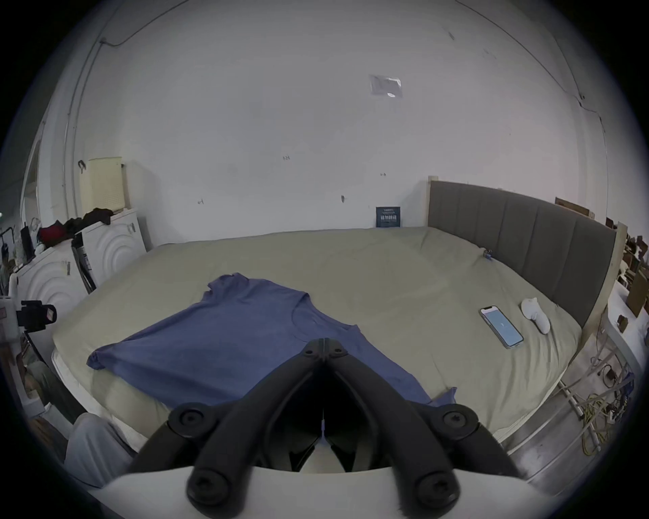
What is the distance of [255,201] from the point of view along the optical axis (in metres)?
1.147

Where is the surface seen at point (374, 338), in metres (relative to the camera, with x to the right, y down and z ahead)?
(0.102, 0.162, 0.366)

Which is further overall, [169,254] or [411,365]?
[169,254]

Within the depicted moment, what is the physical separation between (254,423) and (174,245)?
147.6 centimetres

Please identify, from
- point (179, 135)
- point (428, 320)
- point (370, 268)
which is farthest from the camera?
point (179, 135)

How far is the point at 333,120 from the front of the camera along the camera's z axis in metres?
0.970

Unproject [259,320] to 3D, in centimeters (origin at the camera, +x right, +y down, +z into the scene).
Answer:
(-15.5, 14.4, 42.6)

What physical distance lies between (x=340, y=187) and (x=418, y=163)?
56.9 cm

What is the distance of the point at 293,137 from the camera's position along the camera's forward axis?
3.293ft

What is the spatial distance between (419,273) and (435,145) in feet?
3.450

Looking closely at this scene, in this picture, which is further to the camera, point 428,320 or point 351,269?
point 351,269

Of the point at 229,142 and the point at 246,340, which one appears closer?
the point at 246,340

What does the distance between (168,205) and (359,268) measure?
1.437 m

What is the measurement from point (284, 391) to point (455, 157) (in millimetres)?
1598

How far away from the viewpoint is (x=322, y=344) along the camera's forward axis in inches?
3.86

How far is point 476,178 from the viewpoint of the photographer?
1112mm

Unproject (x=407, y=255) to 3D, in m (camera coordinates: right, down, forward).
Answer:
(0.324, -0.019, 0.712)

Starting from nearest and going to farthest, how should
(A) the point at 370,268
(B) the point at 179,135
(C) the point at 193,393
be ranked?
(C) the point at 193,393 < (A) the point at 370,268 < (B) the point at 179,135

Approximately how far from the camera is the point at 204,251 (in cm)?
90.7

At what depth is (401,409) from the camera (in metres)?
0.049

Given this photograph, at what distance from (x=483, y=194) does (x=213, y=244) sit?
142.1cm

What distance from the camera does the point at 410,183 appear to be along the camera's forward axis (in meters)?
1.139

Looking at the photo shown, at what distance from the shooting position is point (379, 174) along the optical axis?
1.117m
